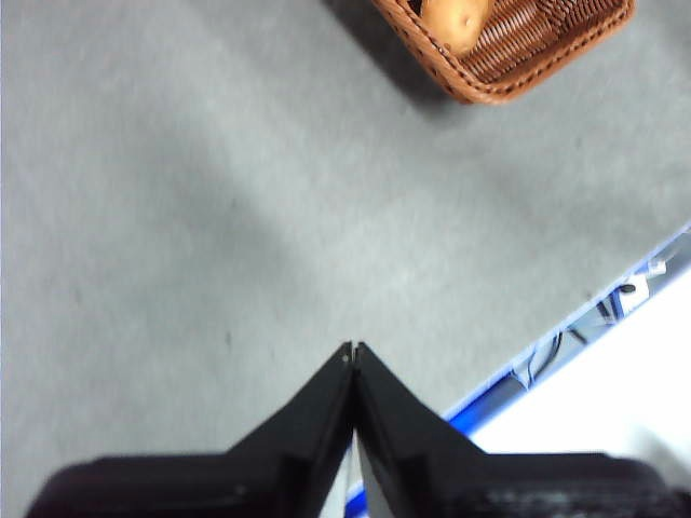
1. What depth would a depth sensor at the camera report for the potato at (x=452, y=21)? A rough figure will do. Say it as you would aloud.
four hundred fifty-eight millimetres
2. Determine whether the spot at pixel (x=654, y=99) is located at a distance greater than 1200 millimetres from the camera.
no
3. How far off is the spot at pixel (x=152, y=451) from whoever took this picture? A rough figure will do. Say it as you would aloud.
three hundred sixty-eight millimetres
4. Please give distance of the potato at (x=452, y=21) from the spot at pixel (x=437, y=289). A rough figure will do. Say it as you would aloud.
two hundred fifty-one millimetres
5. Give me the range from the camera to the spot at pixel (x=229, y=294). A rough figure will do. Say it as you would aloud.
four hundred twelve millimetres
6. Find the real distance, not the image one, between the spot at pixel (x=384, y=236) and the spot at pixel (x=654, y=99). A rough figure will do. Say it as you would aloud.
three hundred thirty-nine millimetres
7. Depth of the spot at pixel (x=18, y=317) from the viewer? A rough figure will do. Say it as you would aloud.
three hundred eighty-nine millimetres
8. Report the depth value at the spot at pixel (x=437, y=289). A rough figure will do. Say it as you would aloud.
four hundred thirty-three millimetres
